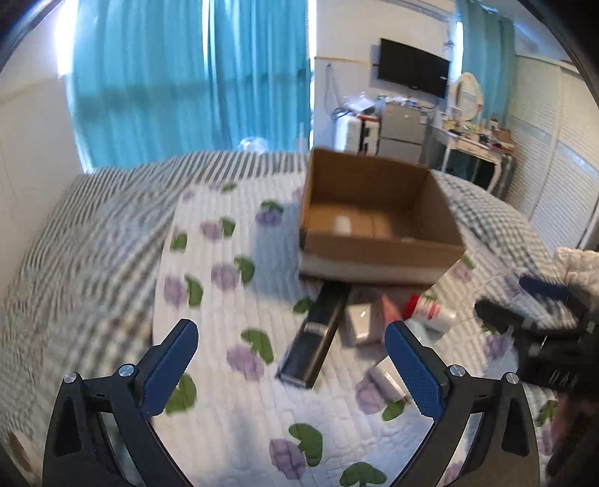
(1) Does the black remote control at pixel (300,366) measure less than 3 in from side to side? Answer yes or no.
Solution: Yes.
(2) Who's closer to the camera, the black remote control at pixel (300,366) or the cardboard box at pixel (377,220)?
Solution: The black remote control.
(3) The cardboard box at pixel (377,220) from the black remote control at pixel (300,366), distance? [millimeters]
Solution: About 288 mm.
